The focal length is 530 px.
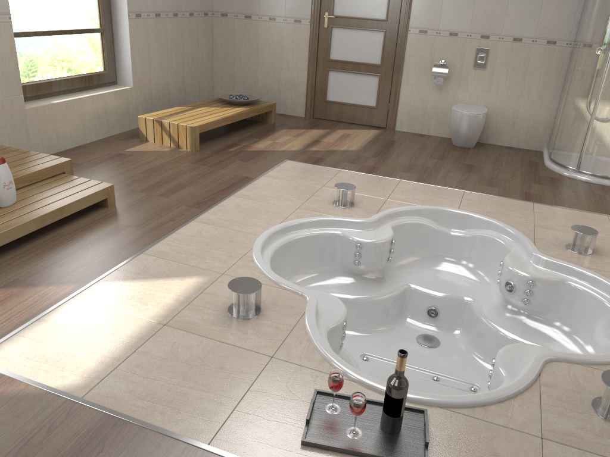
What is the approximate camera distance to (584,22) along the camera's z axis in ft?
14.6

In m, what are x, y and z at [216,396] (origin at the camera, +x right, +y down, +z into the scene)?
(-0.31, 0.60, 1.87)

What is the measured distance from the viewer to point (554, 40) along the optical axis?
196 inches

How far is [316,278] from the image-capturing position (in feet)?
11.2

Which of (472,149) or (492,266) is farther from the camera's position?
(472,149)

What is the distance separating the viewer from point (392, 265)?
11.9 ft

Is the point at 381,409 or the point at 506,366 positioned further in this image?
the point at 506,366

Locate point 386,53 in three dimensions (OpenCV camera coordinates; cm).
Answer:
(86, -185, 558)

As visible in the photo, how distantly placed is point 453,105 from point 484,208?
6.18 ft

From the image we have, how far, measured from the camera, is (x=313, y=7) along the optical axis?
18.5 feet

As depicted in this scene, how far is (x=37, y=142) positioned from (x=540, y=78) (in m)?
4.57

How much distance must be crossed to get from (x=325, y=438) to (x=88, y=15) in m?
4.33

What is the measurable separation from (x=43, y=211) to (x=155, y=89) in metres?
2.83

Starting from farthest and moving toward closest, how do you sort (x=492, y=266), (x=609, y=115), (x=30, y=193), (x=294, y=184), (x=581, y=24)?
(x=581, y=24) → (x=609, y=115) → (x=294, y=184) → (x=492, y=266) → (x=30, y=193)

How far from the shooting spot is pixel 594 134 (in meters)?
4.40

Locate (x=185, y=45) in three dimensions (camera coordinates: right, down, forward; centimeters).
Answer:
(-130, -199, 573)

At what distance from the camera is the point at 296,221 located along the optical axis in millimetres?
3296

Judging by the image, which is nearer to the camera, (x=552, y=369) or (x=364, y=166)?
(x=552, y=369)

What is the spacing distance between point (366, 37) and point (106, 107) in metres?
2.75

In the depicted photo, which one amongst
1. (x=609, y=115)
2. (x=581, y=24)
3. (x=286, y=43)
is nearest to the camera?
(x=609, y=115)

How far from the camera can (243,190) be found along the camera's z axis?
3793 mm

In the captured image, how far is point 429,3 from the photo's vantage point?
17.2ft

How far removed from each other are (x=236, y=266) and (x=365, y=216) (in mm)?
1082
